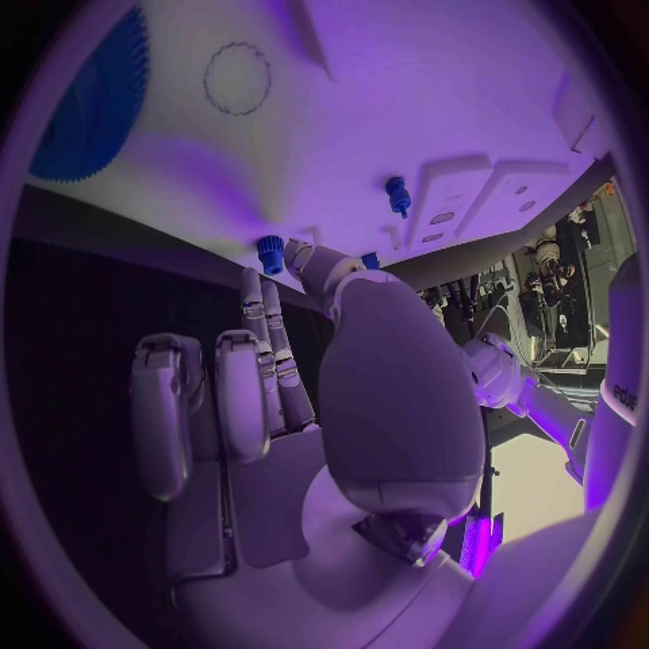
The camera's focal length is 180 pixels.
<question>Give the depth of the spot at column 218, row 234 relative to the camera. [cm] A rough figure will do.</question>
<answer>11cm.</answer>
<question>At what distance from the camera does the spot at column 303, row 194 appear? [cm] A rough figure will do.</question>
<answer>10cm.</answer>
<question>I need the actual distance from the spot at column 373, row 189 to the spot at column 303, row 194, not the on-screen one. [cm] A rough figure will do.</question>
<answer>5cm.</answer>
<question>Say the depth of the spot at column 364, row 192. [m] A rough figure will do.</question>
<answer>0.11m.</answer>
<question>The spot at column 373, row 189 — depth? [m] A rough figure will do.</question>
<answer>0.11m.</answer>
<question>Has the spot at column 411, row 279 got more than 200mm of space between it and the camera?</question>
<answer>Yep.</answer>
